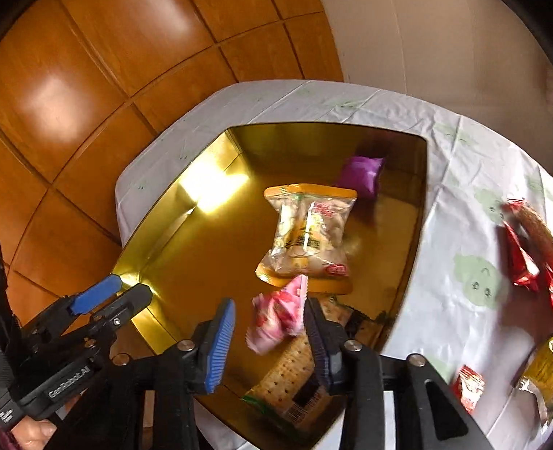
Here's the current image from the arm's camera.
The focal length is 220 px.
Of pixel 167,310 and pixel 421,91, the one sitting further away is pixel 421,91.
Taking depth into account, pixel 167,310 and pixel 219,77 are 83.8 cm apart.
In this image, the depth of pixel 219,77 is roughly 70.9 cm.
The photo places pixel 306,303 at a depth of 11.0 cm.
